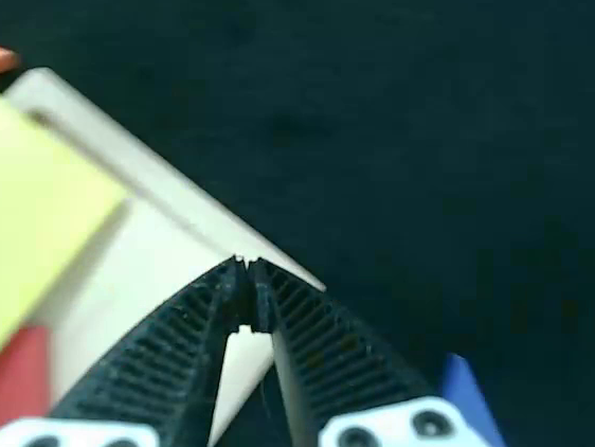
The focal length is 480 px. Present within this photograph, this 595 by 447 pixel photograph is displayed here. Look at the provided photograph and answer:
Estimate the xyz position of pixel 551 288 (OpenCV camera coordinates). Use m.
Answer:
(0.094, 0.024, 0.184)

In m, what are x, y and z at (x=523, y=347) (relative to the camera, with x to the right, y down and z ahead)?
(0.081, 0.045, 0.178)

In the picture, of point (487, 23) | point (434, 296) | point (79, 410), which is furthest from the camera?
point (487, 23)

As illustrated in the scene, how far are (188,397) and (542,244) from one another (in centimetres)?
15.2

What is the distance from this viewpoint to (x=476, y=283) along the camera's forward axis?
0.179 m

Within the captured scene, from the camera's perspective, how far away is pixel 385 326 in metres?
0.170

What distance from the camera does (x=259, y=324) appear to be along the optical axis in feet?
0.389

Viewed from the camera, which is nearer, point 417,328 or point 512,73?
point 417,328

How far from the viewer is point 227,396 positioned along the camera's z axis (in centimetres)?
15.3

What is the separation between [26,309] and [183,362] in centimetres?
7.4

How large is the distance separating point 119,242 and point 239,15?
0.095 meters

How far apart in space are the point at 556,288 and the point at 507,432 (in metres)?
0.055

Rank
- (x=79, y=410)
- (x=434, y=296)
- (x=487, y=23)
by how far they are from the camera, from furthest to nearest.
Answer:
(x=487, y=23) → (x=434, y=296) → (x=79, y=410)

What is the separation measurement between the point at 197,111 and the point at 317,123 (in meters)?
0.044

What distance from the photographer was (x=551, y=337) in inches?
7.10

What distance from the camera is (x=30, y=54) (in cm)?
16.3

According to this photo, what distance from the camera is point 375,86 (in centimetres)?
18.4

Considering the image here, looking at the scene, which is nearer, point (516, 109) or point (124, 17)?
point (124, 17)

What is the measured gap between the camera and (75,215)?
5.81 inches

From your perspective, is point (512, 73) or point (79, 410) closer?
point (79, 410)

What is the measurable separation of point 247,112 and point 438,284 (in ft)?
0.305

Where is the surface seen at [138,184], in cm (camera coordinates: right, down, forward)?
(-5.3, -1.3, 15.9)

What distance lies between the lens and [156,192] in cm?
15.9
